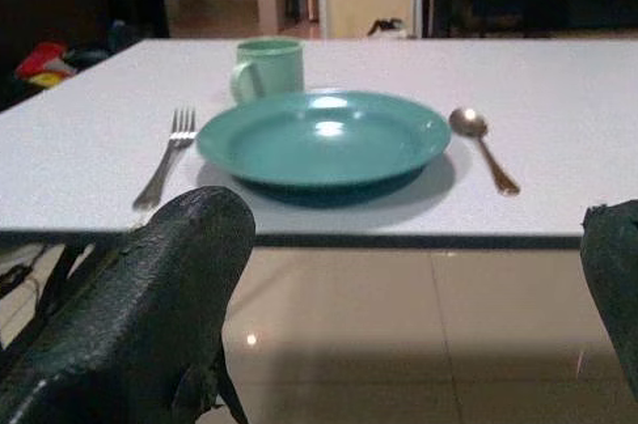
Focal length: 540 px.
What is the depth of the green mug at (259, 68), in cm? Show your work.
Actual span ≈ 7.5 cm
Edge pixels: (232, 70), (302, 67)
Apparent span = √((302 − 232)² + (70 − 67)²) = 70 px
Distance = focal length × actual span ÷ apparent span = 540 × 7.5 ÷ 70 = 57.9 cm
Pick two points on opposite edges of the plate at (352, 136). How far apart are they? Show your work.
Actual span ≈ 21.4 cm
Edge pixels: (198, 148), (448, 130)
Apparent span = √((448 − 198)² + (148 − 130)²) = 251 px
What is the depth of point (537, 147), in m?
0.522
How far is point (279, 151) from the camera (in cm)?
49.3
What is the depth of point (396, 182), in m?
0.459
